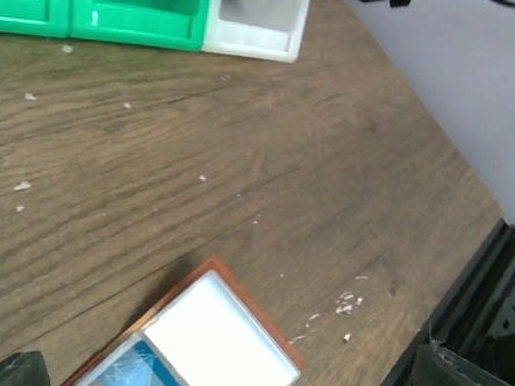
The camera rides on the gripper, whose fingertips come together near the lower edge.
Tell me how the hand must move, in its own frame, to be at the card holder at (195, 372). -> Left: 2.1 centimetres, down: 14.3 centimetres and forward: 14.7 centimetres
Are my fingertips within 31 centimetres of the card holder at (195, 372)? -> Yes
